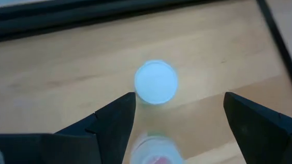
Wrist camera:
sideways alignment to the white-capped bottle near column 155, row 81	1.5 cm left
